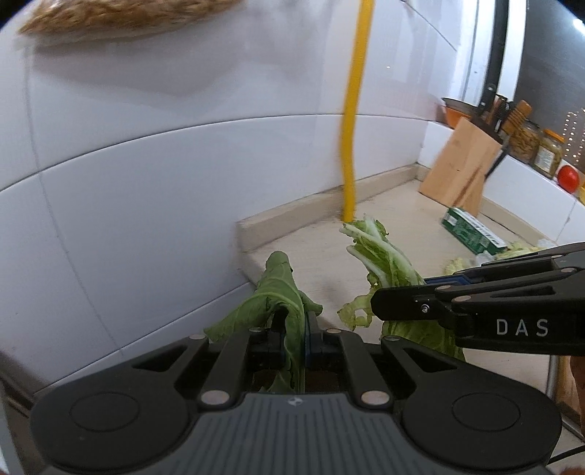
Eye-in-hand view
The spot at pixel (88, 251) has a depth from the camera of 20.5 centimeters.
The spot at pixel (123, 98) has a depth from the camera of 16.2 centimeters.
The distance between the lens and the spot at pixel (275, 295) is 12.9 centimeters.
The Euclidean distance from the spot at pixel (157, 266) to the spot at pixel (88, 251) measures 8.7 centimeters.
